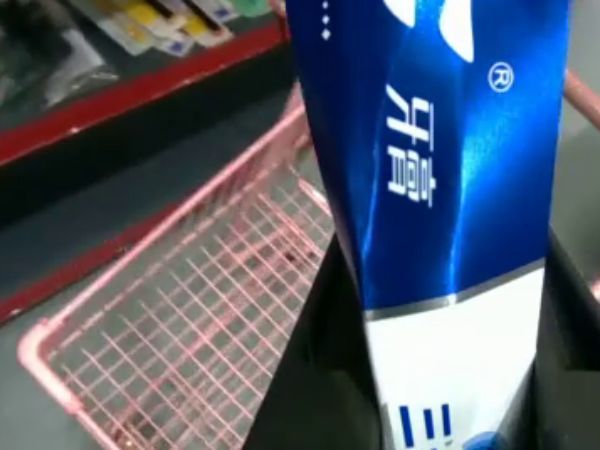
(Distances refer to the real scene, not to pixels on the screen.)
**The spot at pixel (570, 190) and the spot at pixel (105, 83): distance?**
141.4 centimetres

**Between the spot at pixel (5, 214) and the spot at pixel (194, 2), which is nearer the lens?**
The spot at pixel (194, 2)

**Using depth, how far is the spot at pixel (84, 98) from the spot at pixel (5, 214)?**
41.8 centimetres

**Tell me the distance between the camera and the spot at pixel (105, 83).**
90.4 centimetres

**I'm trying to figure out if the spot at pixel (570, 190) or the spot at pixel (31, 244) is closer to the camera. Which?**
The spot at pixel (31, 244)

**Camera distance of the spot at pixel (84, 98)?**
89.7 centimetres

